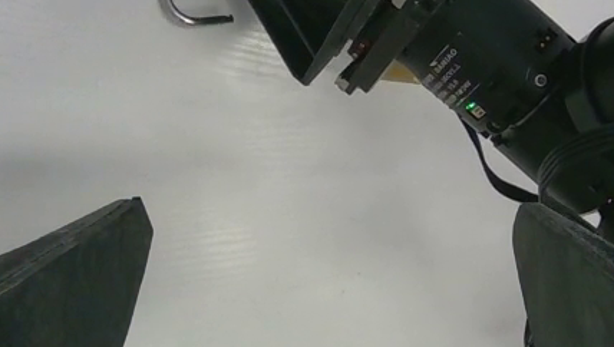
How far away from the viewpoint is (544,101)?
0.781 ft

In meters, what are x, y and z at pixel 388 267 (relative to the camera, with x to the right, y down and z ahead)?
(0.059, 0.067, 0.449)

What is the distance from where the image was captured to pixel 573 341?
0.353 feet

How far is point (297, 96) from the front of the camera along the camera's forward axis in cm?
36.5

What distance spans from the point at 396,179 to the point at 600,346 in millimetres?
344

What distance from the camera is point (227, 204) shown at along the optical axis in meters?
0.346

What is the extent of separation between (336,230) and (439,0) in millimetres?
212

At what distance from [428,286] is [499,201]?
0.359ft

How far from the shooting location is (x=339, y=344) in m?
0.429

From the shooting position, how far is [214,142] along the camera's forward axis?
1.092 ft

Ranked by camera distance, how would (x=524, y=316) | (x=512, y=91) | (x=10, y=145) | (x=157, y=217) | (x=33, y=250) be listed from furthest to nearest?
(x=524, y=316) → (x=157, y=217) → (x=10, y=145) → (x=512, y=91) → (x=33, y=250)

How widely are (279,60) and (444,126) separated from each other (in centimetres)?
16.8

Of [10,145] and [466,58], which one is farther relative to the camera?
[10,145]

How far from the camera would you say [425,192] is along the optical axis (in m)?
0.463

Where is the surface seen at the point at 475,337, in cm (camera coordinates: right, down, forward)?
(15.1, 14.6, 55.1)

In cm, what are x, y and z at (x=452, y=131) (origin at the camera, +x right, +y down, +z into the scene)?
(11.2, -3.3, 47.1)

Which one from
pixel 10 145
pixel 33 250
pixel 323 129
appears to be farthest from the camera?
pixel 323 129

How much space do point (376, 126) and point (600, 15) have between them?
1.116ft

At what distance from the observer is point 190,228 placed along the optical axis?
333mm

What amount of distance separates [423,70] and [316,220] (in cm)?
16.1

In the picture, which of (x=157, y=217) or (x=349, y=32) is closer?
(x=349, y=32)

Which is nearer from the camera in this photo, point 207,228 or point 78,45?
point 78,45

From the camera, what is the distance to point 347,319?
0.430 metres
